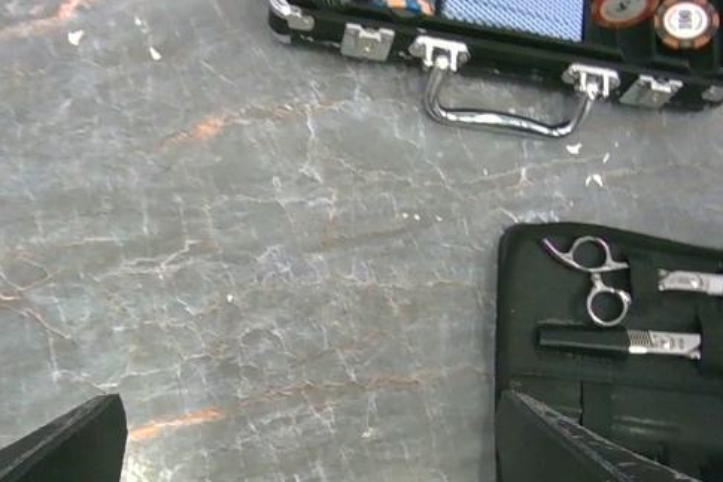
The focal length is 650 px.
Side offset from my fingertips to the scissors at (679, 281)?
219 millimeters right

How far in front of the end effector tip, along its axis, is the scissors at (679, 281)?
roughly 188 millimeters

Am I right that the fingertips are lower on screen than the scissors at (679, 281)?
yes

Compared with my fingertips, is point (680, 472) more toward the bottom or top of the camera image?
bottom

